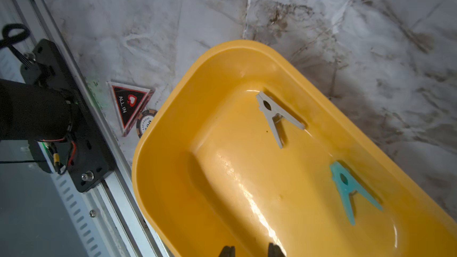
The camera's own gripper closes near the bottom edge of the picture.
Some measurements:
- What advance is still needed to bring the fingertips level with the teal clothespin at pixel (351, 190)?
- 7.5 centimeters
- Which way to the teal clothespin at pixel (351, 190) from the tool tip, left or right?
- Right
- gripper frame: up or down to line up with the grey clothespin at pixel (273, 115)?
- Up
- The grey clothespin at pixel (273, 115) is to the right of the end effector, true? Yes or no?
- Yes
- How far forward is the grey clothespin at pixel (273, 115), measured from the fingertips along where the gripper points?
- 11.7 centimeters
